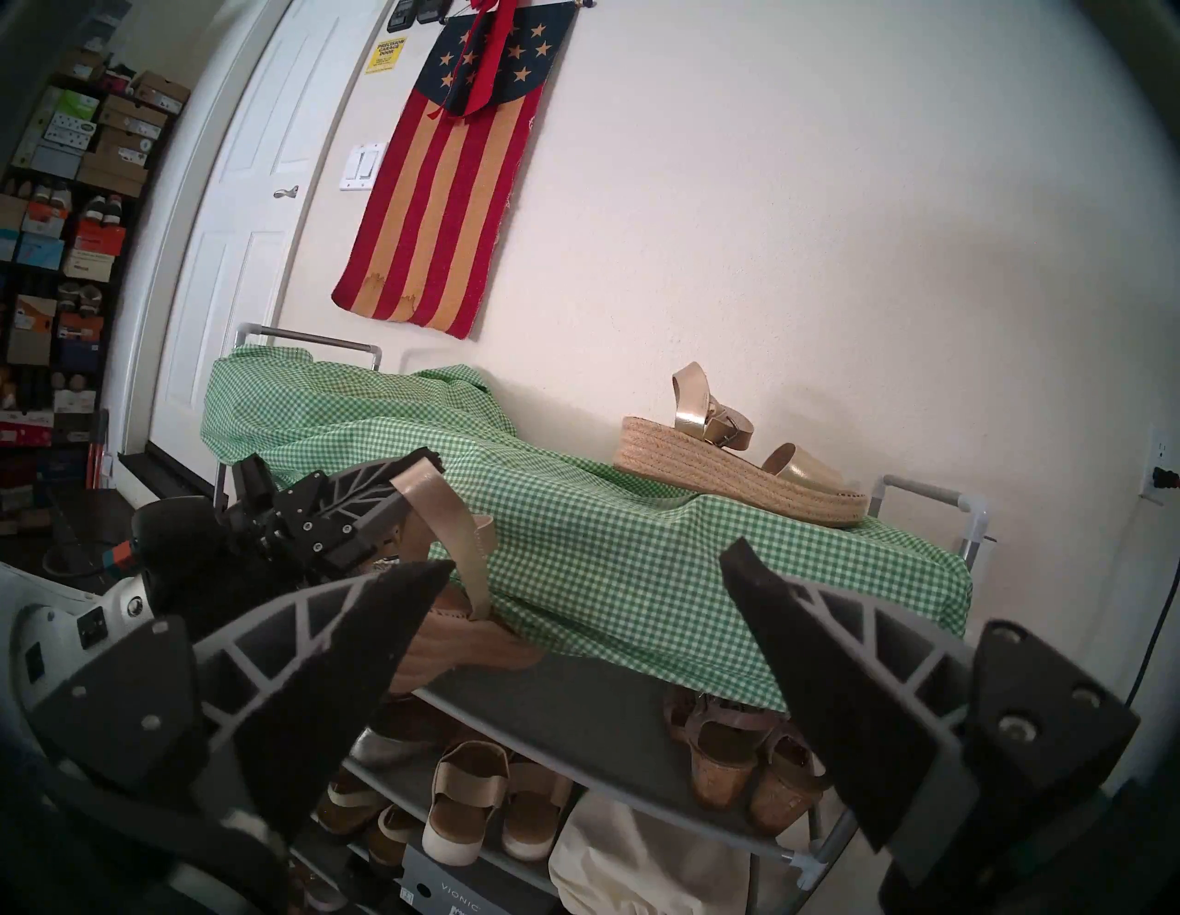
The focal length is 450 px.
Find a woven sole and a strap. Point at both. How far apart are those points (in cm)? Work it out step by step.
Woven sole: pixel (653, 452), depth ≈ 42.6 cm
Strap: pixel (702, 417), depth ≈ 40.7 cm
Difference in the image plane ≈ 5.3 cm
Depth difference = 42.6 - 40.7 = 1.9 cm
Straight-line distance = √(difference in the image plane² + depth difference²) = √(5.3² + 1.9²) = 5.6 cm
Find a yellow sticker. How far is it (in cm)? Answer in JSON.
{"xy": [387, 52], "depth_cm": 91.5}
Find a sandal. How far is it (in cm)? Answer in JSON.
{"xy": [469, 786], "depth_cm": 46.8}
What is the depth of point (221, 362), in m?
0.530
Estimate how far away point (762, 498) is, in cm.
40.4
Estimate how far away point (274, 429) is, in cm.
47.7
